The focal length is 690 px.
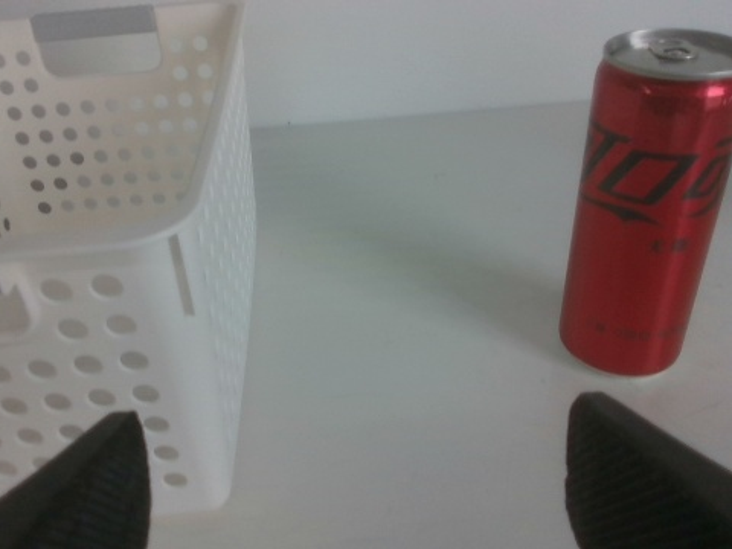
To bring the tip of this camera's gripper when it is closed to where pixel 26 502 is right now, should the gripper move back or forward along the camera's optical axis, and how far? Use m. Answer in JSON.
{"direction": "back", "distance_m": 0.035}

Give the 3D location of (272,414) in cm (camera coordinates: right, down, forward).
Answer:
(-4.4, 6.5, 31.9)

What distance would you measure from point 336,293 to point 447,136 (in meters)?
0.23

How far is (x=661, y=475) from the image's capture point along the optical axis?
89 millimetres

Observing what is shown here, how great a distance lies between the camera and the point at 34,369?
0.23 m

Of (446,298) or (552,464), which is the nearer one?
(552,464)

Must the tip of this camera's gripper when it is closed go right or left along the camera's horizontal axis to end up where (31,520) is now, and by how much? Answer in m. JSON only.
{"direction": "left", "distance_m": 0.040}

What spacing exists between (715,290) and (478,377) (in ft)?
0.48

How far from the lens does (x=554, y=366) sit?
337mm

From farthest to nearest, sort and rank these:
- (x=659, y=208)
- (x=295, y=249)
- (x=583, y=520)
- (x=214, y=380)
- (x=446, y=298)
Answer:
1. (x=295, y=249)
2. (x=446, y=298)
3. (x=659, y=208)
4. (x=214, y=380)
5. (x=583, y=520)

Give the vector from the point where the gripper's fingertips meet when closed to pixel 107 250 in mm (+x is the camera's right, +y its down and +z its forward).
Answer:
(-75, -36, 79)

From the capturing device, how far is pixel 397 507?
0.894ft

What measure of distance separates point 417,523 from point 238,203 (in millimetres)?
168

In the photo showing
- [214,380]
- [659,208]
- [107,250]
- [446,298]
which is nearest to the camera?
[107,250]

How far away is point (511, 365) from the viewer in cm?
33.8

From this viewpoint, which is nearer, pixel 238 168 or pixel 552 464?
pixel 552 464

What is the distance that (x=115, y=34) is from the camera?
396mm

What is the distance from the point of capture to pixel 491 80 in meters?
0.60

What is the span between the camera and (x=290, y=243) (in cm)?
44.6

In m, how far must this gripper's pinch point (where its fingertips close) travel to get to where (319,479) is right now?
0.18

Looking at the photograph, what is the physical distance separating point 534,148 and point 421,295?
213 millimetres

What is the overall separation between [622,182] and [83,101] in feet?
1.03

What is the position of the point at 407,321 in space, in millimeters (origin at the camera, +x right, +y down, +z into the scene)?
(23, 25, 371)

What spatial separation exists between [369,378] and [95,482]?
0.25 m

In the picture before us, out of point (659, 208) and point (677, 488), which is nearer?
point (677, 488)

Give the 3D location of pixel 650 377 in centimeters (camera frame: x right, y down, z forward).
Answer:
(13.2, 4.8, 32.6)

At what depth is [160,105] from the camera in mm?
424
